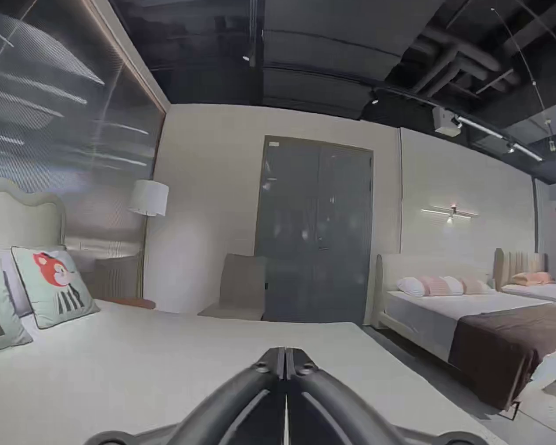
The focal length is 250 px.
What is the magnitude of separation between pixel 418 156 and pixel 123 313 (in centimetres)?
381.1

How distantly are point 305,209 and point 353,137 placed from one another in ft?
4.014

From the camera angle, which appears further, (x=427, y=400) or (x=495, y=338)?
(x=495, y=338)

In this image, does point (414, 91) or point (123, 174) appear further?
point (414, 91)

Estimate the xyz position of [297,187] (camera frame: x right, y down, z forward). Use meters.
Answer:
(0.238, -0.433, 3.024)

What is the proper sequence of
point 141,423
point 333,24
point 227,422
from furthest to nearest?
point 333,24, point 141,423, point 227,422

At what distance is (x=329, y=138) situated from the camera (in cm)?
312.6

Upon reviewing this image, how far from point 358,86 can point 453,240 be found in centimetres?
252.5

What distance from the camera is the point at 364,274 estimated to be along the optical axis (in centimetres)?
298.5

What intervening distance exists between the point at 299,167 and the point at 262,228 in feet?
2.906

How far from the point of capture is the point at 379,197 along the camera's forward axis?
3.095 metres

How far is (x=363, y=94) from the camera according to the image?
2615 millimetres

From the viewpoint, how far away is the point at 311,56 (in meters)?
2.113

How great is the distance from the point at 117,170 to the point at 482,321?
3.341 metres

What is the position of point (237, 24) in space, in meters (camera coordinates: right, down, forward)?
(-0.574, -2.676, 2.673)

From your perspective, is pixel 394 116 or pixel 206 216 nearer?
pixel 206 216

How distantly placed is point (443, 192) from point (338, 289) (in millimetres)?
2129

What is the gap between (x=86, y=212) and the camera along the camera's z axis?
1.683 metres

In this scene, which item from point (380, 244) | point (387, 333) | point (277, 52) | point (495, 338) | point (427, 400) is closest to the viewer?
point (427, 400)

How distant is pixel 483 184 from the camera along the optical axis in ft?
10.603

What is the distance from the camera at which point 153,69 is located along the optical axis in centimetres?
308.4

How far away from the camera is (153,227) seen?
110.07 inches

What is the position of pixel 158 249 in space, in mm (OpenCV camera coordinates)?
(-1431, 307, 2766)
